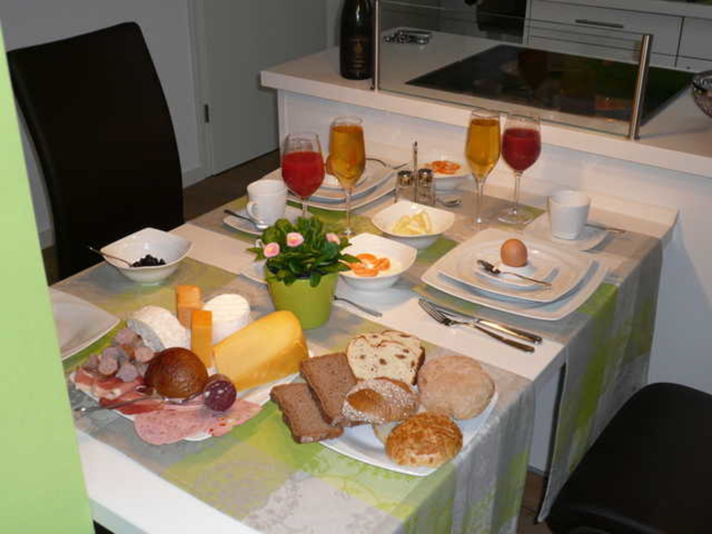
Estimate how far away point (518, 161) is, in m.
1.661
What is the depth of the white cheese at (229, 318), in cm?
132.0
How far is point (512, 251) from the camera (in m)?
1.447
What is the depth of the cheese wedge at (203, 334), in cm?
123.3
